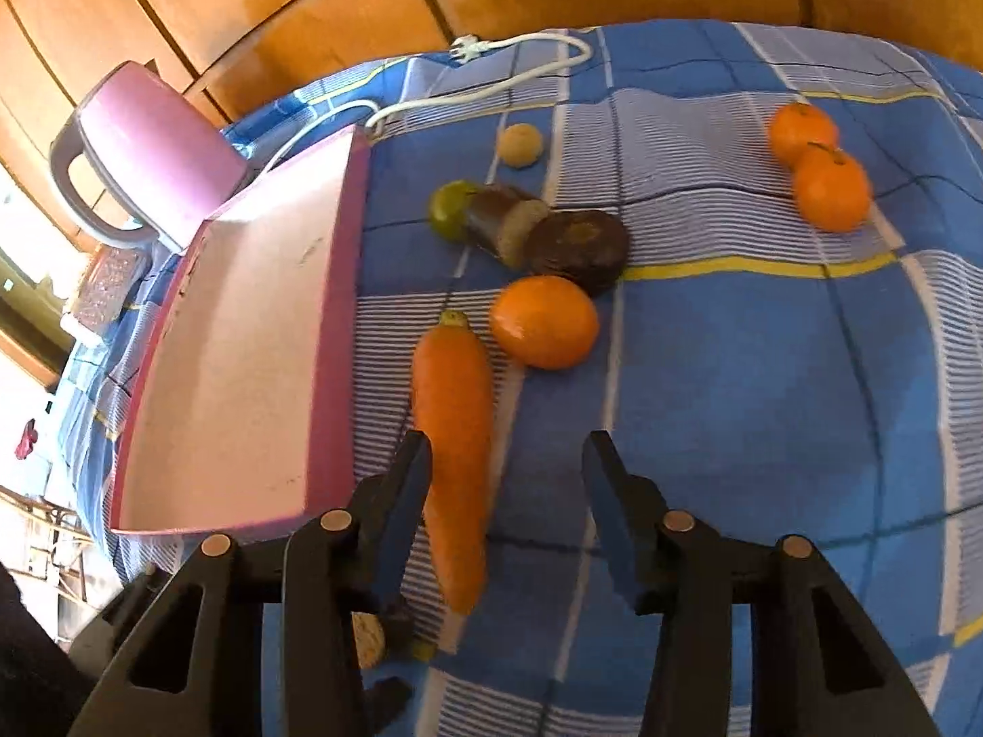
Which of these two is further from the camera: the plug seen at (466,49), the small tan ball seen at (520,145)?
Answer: the plug
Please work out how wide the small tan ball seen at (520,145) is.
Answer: 28 mm
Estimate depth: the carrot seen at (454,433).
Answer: 128 mm
